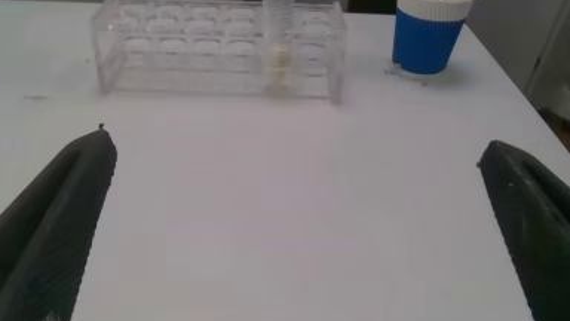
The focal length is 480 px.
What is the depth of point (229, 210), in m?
0.358
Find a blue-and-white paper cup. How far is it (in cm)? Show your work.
Location: (431, 18)
Opposite edges: (395, 23), (460, 28)
Apparent size = √((460 − 395)² + (28 − 23)²) = 65 px
Real size ≈ 6.4 cm
Distance from the camera = focal length × real size ÷ apparent size = 480 × 6.4 ÷ 65 = 47.3 cm
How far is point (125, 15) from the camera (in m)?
0.487
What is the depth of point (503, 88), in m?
0.511
